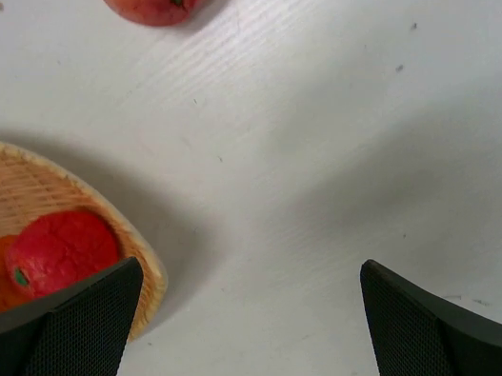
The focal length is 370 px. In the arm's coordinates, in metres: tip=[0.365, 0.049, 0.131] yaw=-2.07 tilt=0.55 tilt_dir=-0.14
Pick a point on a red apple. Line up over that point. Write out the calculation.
Red apple: pixel (146, 8)
Going straight down, the gripper lands at: (294, 187)
Gap right in the picture: about -0.076 m
Gap up in the picture: about 0.106 m
Picture right, in the arm's axes = (cos(yaw), sin(yaw)) = (cos(-2.07), sin(-2.07)) = (-0.479, -0.878)
Picture up, in the arm's axes = (-sin(yaw), cos(yaw)) = (0.878, -0.479)
Move = gap right * picture right + gap up * picture up = -0.076 * (-0.479, -0.878) + 0.106 * (0.878, -0.479) = (0.129, 0.016) m
New position = tip + move = (0.365, 0.049) + (0.129, 0.016) = (0.494, 0.065) m
Length of the move = sqrt(0.129^2 + 0.016^2) = 0.130 m
Lined up to begin with (within 0.02 m)? 0.130 >= 0.02, so no
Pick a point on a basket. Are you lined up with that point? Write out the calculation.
Basket: pixel (10, 186)
Going straight down, the gripper lands at: (294, 187)
Gap right in the picture: about -0.212 m
Gap up in the picture: about -0.005 m
Picture right, in the arm's axes = (cos(yaw), sin(yaw)) = (cos(-2.07), sin(-2.07)) = (-0.479, -0.878)
Picture up, in the arm's axes = (-sin(yaw), cos(yaw)) = (0.878, -0.479)
Move = gap right * picture right + gap up * picture up = -0.212 * (-0.479, -0.878) + (-0.005) * (0.878, -0.479) = (0.097, 0.189) m
New position = tip + move = (0.365, 0.049) + (0.097, 0.189) = (0.462, 0.238) m
Length of the move = sqrt(0.097^2 + 0.189^2) = 0.212 m
Lined up (within 0.02 m)? 0.212 >= 0.02, so no
